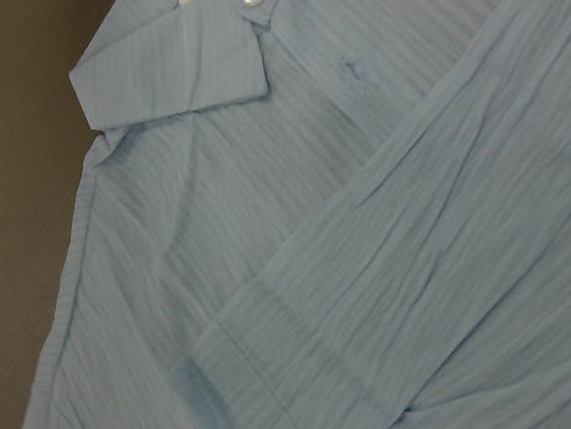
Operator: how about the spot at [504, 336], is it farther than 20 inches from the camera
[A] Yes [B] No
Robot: B
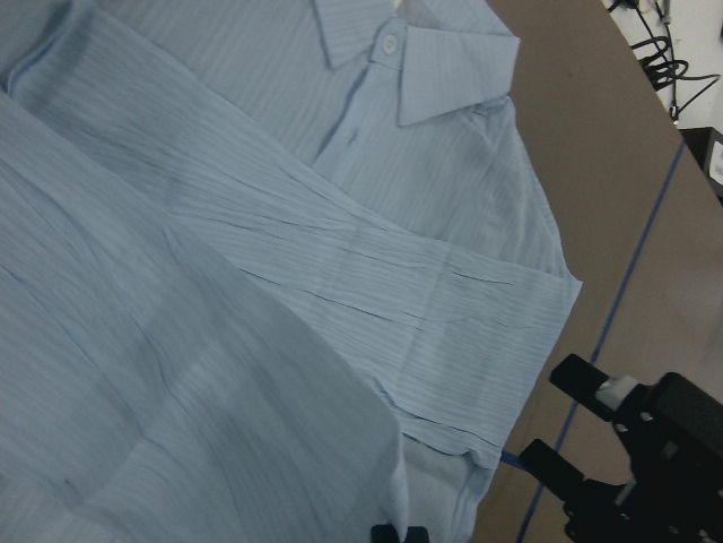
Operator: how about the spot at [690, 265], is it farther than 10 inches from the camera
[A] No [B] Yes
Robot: B
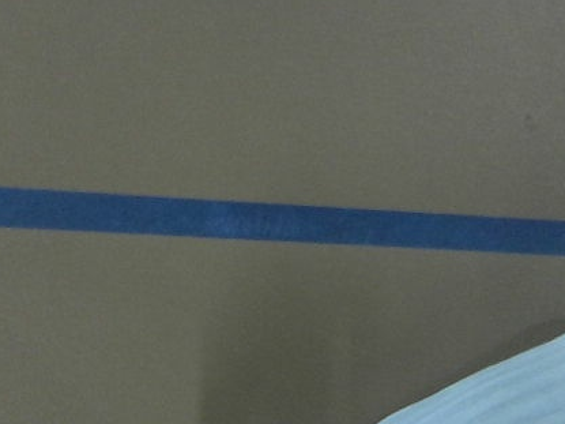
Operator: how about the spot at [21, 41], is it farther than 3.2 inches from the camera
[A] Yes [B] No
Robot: A
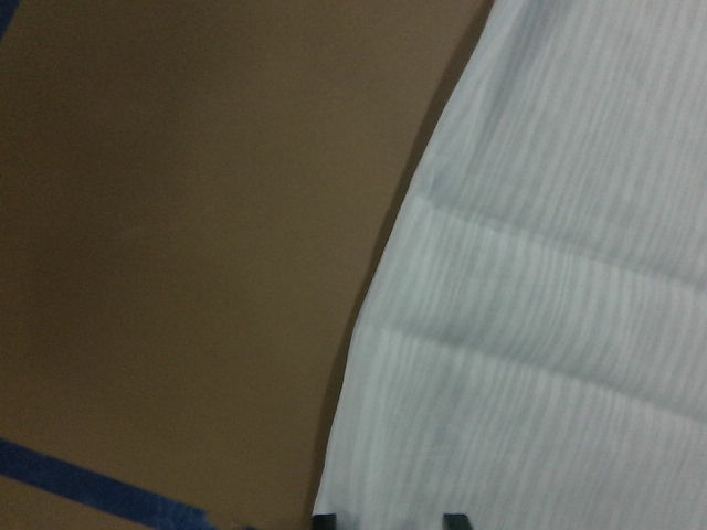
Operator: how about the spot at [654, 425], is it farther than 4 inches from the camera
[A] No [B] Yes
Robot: B
